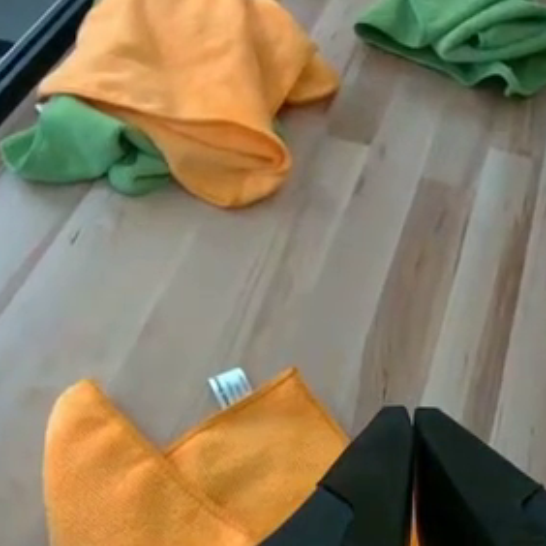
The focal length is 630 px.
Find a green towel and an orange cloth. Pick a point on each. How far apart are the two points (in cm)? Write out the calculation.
Green towel: pixel (80, 148), depth: about 43.6 cm
Orange cloth: pixel (192, 57), depth: about 46.8 cm
Difference across the image: about 10.4 cm
Depth difference = 46.8 - 43.6 = 3.2 cm
Straight-line distance = sqrt(difference across the image^2 + depth difference^2) = sqrt(10.4^2 + 3.2^2) = 10.9 cm
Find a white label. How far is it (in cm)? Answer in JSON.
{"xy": [231, 386], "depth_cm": 37.3}
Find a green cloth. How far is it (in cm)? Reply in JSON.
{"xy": [467, 26], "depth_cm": 50.3}
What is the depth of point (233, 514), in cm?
33.2
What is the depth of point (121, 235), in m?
0.43
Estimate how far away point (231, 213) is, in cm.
44.5
